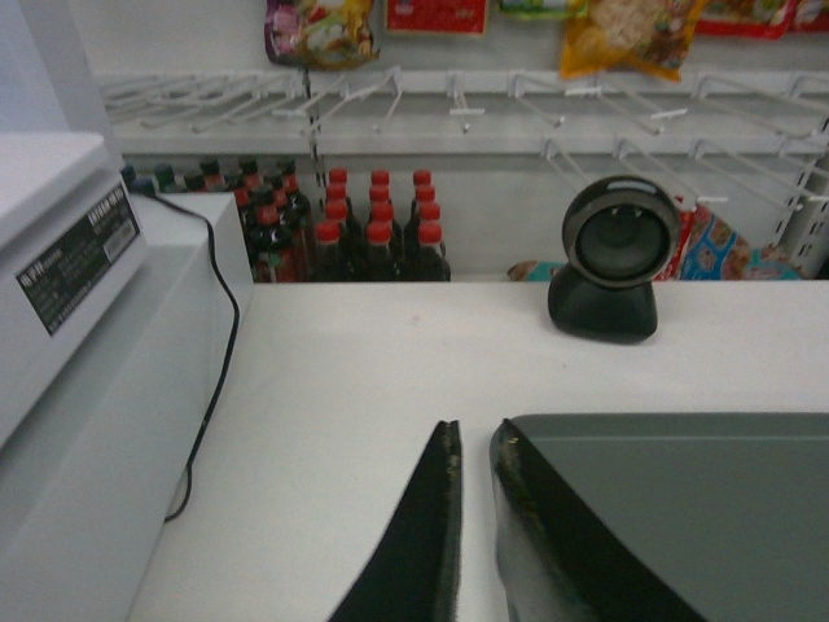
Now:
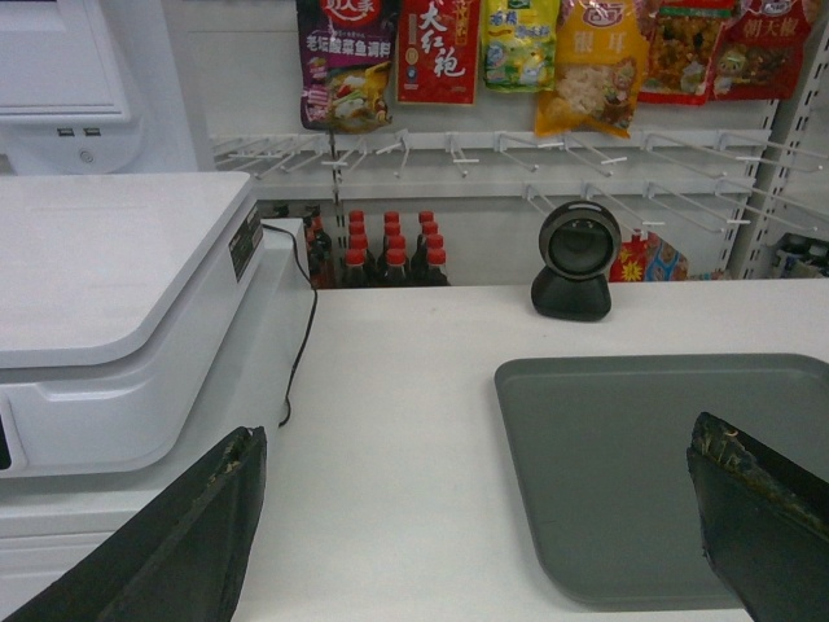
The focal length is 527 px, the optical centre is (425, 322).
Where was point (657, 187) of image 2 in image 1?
[708, 144]
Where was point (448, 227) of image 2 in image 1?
[449, 189]
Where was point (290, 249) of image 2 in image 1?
[202, 243]
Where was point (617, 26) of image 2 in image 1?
out of view
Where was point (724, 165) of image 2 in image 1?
[795, 117]
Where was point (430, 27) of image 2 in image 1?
out of view
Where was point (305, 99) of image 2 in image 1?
[269, 25]
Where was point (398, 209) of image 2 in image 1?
[388, 167]
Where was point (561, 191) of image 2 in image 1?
[588, 147]
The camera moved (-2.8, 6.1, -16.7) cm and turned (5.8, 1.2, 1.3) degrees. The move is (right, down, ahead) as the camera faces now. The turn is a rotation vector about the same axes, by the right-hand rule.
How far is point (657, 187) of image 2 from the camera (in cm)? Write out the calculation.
Match in image 1: (708, 144)
Lens distortion: small
Without the rotation = (708, 144) rotated by (-5.8, -1.2, -1.3) degrees = (683, 197)
Disparity in x = 683 - 657 = 26 px
Pixels from centre = 683 - 425 = 258 px
Depth = (focal length × move right - pixels from centre × move ahead) / disparity = (527 × (-2.8) - 258 × (-16.7)) / 26 = (-1475.6 - (-4308.6)) / 26 = 2833 / 26 = 109.0 cm
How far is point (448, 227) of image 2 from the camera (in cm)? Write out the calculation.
Match in image 1: (449, 189)
Lens distortion: small
Without the rotation = (449, 189) rotated by (-5.8, -1.2, -1.3) degrees = (435, 244)
Disparity in y = 244 - 227 = 17 px
Pixels from centre = 244 - 322 = -78 px
Depth = (focal length × move down - pixels from centre × move ahead) / disparity = (527 × 6.1 - (-78) × (-16.7)) / 17 = (3214.7 - 1302.6) / 17 = 1912.1 / 17 = 112.5 cm
